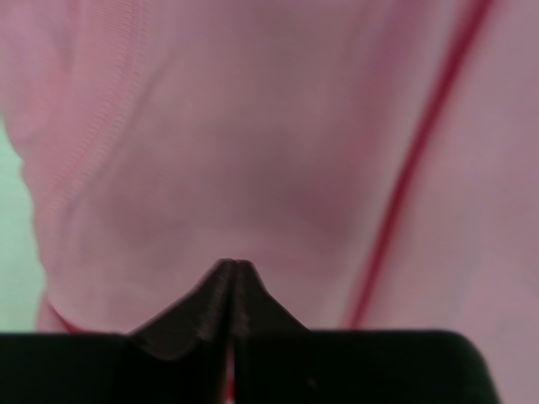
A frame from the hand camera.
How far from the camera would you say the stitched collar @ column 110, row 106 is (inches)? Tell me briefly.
5.5 in.

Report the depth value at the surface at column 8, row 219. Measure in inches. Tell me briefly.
Maybe 6.6 in.

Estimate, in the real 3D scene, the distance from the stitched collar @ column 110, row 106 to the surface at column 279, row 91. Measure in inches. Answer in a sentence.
It comes to 2.4 in.

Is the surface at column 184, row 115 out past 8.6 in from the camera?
no

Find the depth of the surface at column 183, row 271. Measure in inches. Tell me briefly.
Around 6.6 in.

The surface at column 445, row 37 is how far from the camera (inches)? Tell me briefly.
Roughly 5.8 in.

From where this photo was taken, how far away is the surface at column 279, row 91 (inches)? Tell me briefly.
5.8 in.

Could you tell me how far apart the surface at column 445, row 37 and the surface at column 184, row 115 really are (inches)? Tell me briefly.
About 3.9 in, straight-line.

